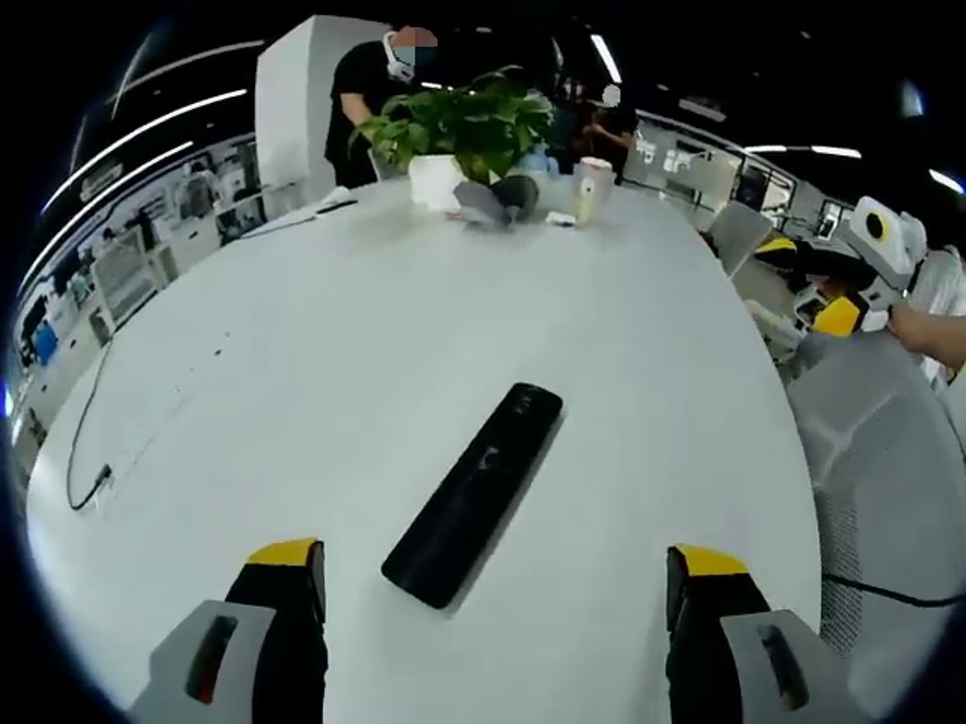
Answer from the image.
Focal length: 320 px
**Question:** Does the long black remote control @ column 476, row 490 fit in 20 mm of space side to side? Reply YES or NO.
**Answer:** NO

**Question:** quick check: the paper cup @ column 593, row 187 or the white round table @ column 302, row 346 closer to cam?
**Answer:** white round table

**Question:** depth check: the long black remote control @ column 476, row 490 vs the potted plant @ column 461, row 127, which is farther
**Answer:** potted plant

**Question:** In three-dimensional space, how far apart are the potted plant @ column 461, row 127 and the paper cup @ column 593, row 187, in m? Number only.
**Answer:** 0.260

